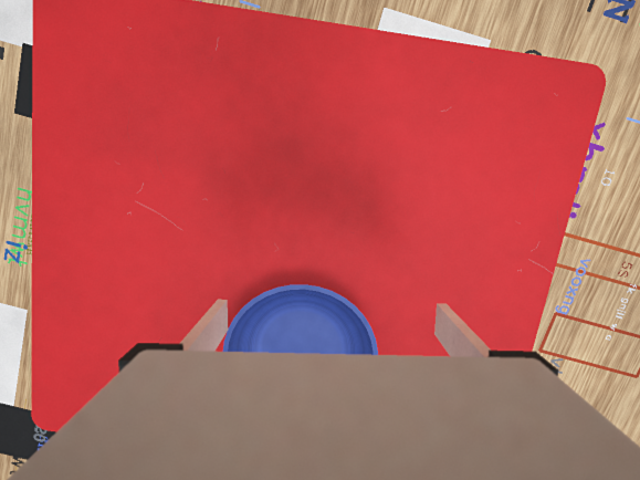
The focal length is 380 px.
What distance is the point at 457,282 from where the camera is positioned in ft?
0.801

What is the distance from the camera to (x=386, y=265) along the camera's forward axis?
0.793 feet

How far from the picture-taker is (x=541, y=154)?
22.9 cm

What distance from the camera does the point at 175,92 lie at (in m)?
0.222

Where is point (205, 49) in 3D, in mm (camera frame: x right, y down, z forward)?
(-67, -110, 217)

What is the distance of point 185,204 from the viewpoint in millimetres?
234

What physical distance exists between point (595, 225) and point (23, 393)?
0.397 meters

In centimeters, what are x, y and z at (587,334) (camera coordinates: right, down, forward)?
(17.8, 6.3, 25.3)

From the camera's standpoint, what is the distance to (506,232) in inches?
9.38

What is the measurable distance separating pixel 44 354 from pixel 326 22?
279mm

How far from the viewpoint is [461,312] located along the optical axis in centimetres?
24.8

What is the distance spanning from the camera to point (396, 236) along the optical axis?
238mm

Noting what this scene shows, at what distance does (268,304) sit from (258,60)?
0.146 metres

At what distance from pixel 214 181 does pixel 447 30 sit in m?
0.162
